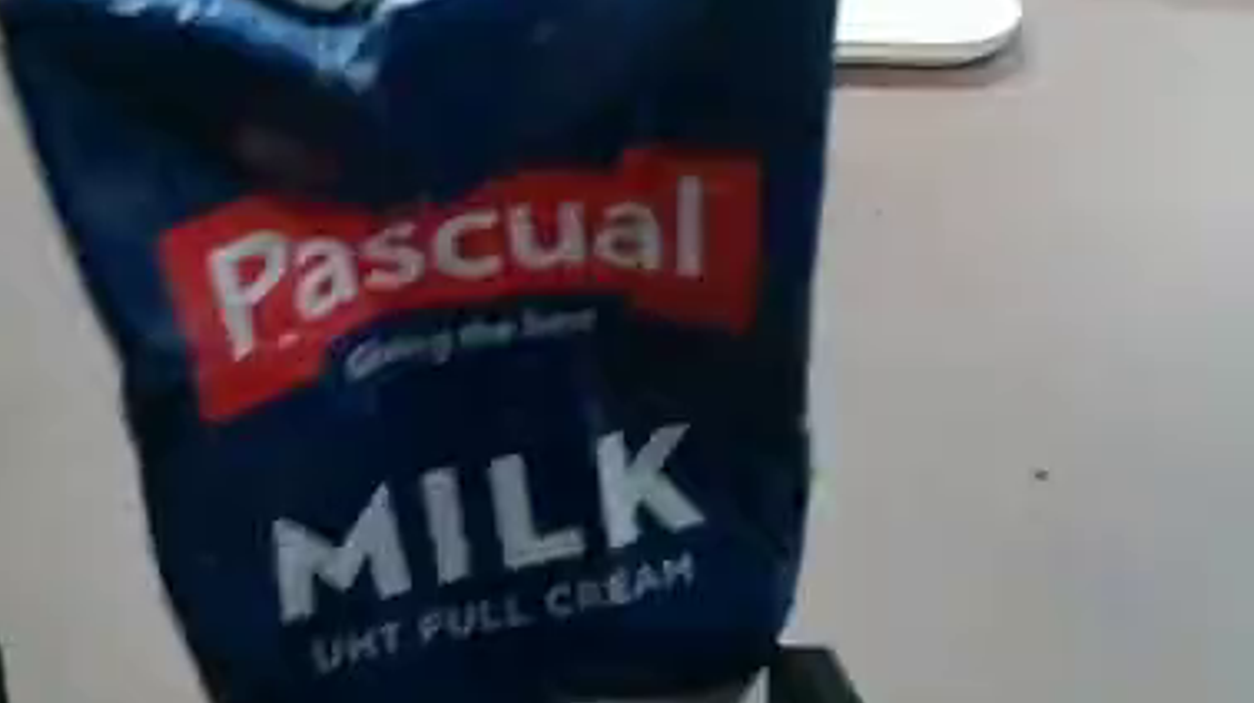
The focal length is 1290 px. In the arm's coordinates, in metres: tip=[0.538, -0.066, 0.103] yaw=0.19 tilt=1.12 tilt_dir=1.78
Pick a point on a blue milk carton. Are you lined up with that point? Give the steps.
Blue milk carton: at (469, 373)
Going straight down, the gripper lands at: (398, 657)
Gap right in the image ≈ 0.011 m
Gap up in the image ≈ -0.012 m (as if seen from straight overhead; perspective puts the point's pixel above the landing spot)
Image right, in the arm's axes = (cos(yaw), sin(yaw)) = (cos(0.19), sin(0.19)) = (0.982, 0.189)
Image up, in the arm's axes = (-sin(yaw), cos(yaw)) = (-0.189, 0.982)
Move = gap right × image right + gap up × image up = 0.011 × (0.982, 0.189) + (-0.012) × (-0.189, 0.982) = (0.013, -0.010) m
Goal = tip + move = (0.538, -0.066) + (0.013, -0.010) = (0.551, -0.076) m
Distance to move = √(0.013² + (-0.010)²) = 0.016 m
Lined up (within 0.02 m)? 0.016 < 0.02, so yes
